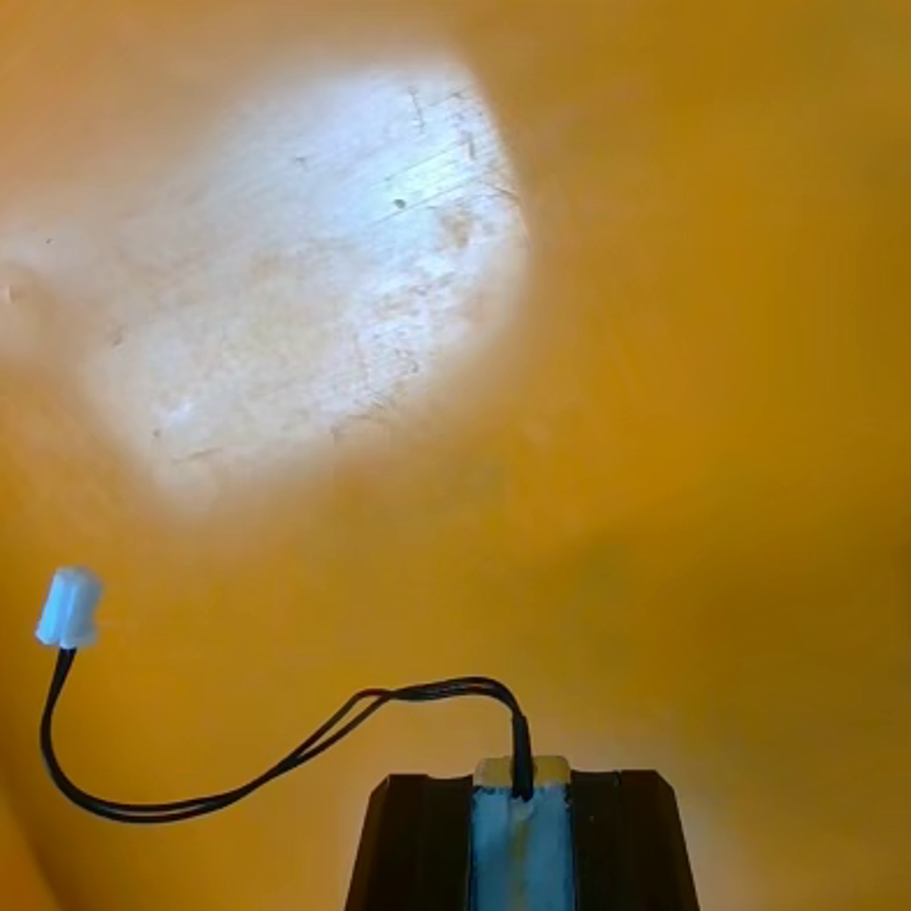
true length of the white plug seen at column 70, row 606: 15 mm
